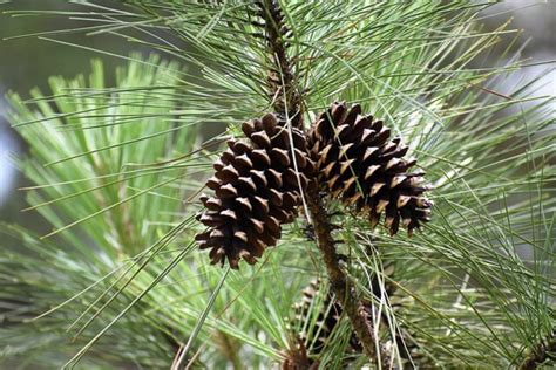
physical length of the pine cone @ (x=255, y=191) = 10.0 cm
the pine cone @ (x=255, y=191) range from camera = 87.8 cm
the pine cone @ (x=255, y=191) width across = 6.1 cm
